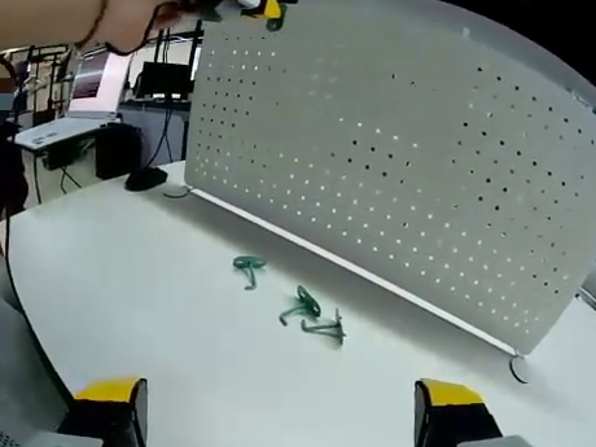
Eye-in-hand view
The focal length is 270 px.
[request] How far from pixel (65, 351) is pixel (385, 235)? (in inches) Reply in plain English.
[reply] Going straight from pixel (385, 235) to pixel (65, 351) covers 16.0 in.
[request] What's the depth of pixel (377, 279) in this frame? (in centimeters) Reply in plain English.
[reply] The z-distance from the camera to pixel (377, 279) is 39.4 cm.
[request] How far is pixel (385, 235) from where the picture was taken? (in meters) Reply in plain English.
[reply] The distance from the camera to pixel (385, 235) is 0.367 m.
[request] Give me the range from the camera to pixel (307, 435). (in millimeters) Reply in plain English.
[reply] In this image, the depth of pixel (307, 435) is roughly 172 mm.
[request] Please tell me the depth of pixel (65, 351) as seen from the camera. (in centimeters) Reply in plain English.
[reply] The camera is separated from pixel (65, 351) by 16.5 cm.
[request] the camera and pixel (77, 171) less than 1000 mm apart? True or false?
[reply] false
